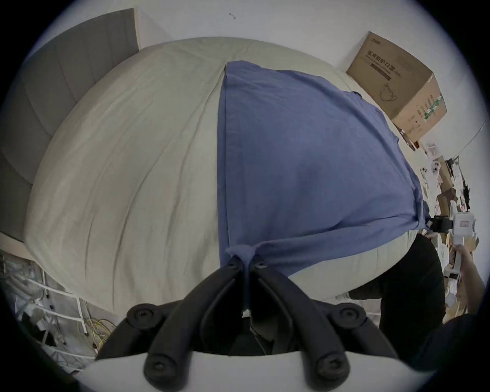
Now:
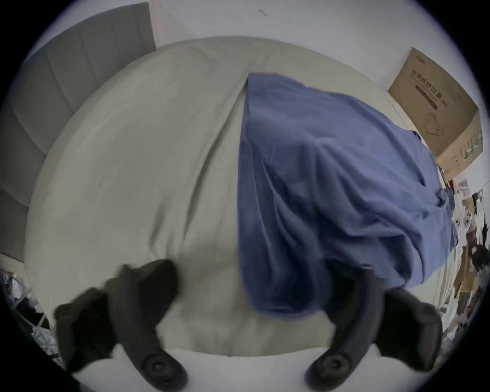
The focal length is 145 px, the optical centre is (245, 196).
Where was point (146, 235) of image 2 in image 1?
[182, 124]
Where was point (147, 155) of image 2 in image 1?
[175, 98]
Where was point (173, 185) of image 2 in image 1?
[196, 106]
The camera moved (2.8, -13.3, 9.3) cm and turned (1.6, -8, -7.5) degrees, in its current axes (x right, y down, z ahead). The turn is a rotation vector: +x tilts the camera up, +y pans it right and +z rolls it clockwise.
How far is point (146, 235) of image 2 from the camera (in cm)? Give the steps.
In image 1: (182, 124)
Lens distortion: too large to triangulate
Depth by eye ~ 9.1 cm
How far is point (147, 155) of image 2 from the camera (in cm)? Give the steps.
In image 1: (175, 98)
Lens distortion: too large to triangulate
Depth by eye ~ 11.7 cm
